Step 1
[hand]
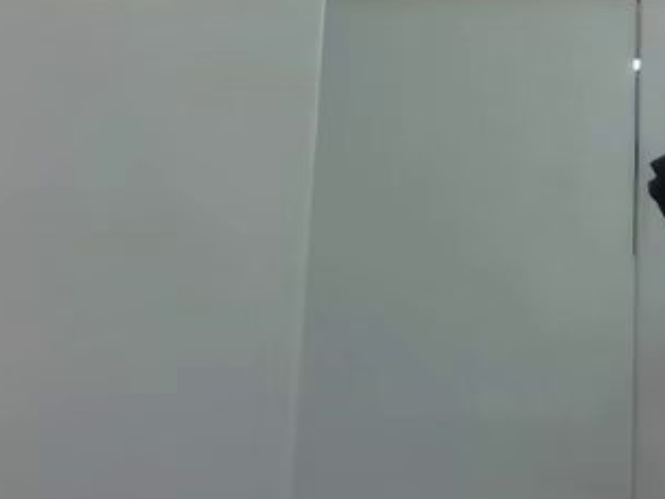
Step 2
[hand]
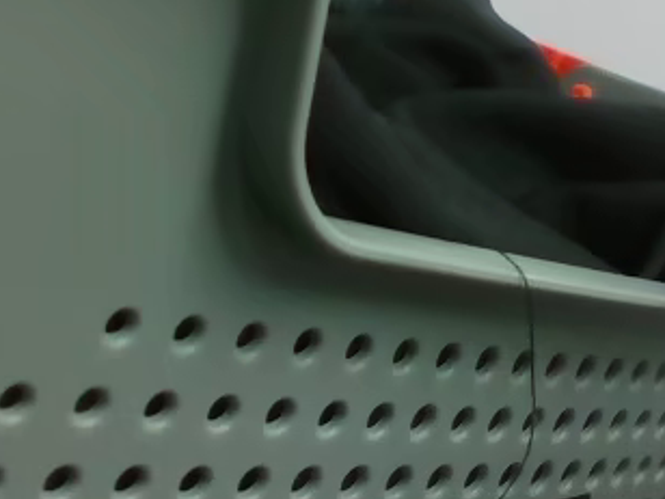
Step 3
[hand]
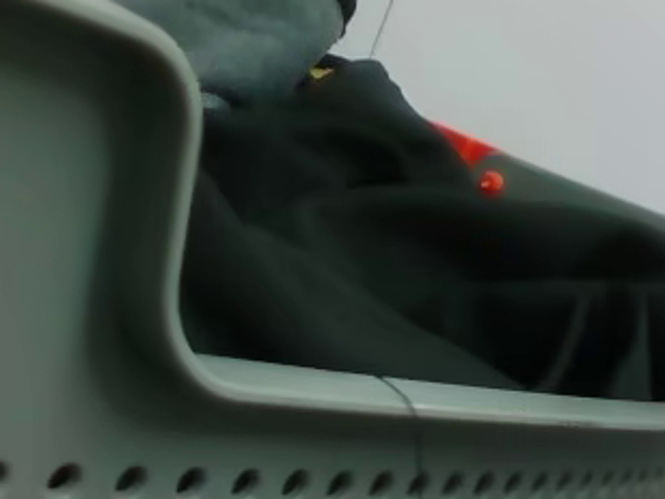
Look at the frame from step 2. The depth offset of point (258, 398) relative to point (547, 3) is -46.4 centimetres.
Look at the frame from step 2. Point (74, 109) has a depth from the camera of 13.3 centimetres.
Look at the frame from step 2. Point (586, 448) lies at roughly 24.1 centimetres from the camera.
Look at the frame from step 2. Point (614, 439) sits 24.9 centimetres from the camera.
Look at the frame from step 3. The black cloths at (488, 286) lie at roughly 31.5 centimetres from the camera.
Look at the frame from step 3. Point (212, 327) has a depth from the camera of 17.9 centimetres.
